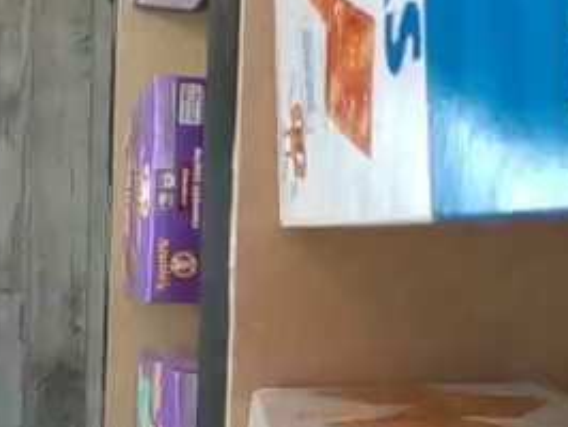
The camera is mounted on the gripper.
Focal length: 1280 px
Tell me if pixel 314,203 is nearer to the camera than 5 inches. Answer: No.
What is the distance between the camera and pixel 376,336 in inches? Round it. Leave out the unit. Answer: 13
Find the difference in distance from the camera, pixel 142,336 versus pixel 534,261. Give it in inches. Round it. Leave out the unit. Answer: 25
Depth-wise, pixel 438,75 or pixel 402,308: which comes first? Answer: pixel 438,75
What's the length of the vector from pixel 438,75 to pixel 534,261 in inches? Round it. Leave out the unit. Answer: 6
